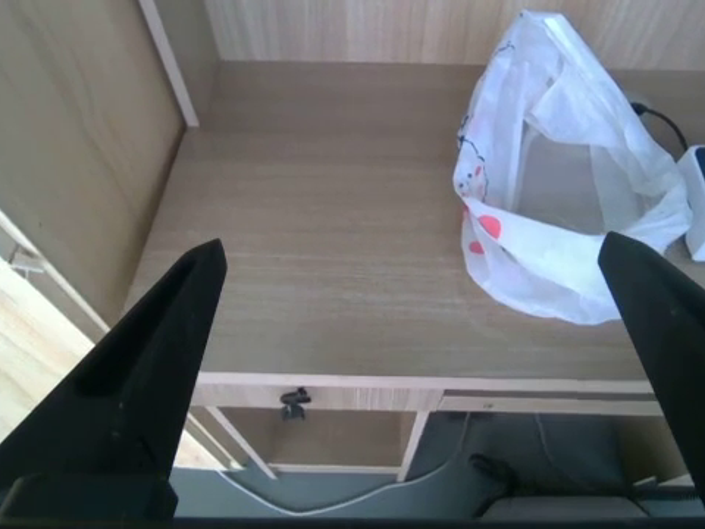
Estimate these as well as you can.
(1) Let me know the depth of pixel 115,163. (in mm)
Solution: roughly 483 mm
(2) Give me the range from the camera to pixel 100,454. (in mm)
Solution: roughly 74 mm
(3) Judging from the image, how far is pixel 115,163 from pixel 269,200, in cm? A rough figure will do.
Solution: roughly 16 cm
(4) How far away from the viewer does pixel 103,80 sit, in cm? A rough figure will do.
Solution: roughly 46 cm
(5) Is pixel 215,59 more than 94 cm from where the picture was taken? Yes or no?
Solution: no
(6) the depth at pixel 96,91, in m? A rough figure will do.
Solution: roughly 0.45 m
